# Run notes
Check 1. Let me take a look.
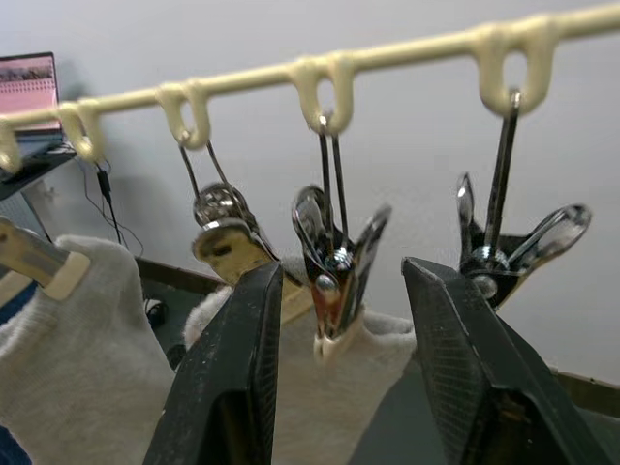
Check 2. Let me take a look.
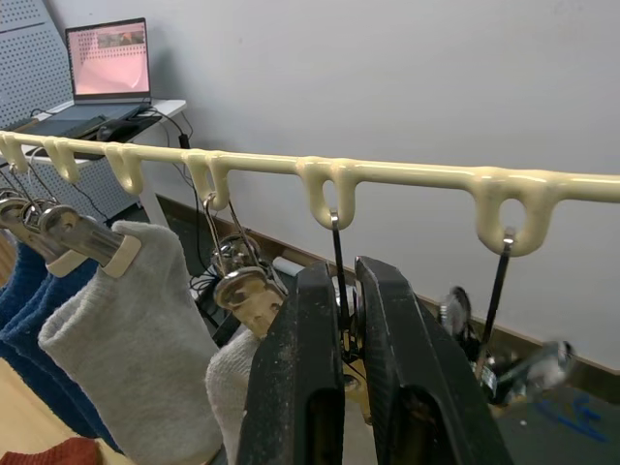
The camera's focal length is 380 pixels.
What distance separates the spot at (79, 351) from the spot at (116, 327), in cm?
2.0 centimeters.
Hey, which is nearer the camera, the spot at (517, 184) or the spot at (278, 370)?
The spot at (278, 370).
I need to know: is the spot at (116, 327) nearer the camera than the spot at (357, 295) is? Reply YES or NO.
NO.
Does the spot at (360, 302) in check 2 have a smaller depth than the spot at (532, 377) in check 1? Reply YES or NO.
NO.
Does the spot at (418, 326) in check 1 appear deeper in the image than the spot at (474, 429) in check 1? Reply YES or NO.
YES.
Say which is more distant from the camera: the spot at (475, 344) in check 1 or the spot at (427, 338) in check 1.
The spot at (427, 338) in check 1.
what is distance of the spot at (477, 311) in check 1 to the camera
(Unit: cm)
7.3 centimeters.
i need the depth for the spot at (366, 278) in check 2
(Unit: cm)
8.8 centimeters.
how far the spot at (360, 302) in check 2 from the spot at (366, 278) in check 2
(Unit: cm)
0.6 centimeters.
